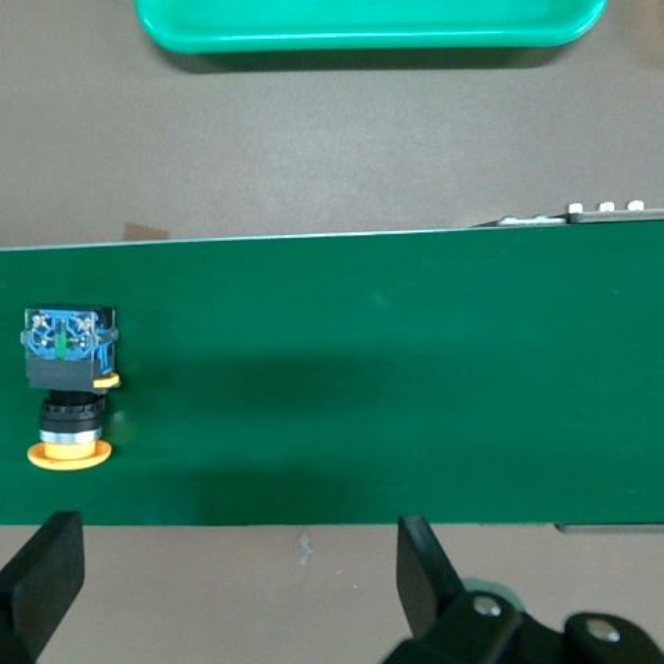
### Along the direction of approach, how far does the green tray at 186,26 lie ahead of the tips? Measure in mm.
approx. 166 mm

### Which direction, up or down in its own view, must the hand go to point right at the green tray at 186,26?
up

### How big is the sideways gap from the hand to the green tray at 186,26, and which way? Measure in mm.
41 mm to the left

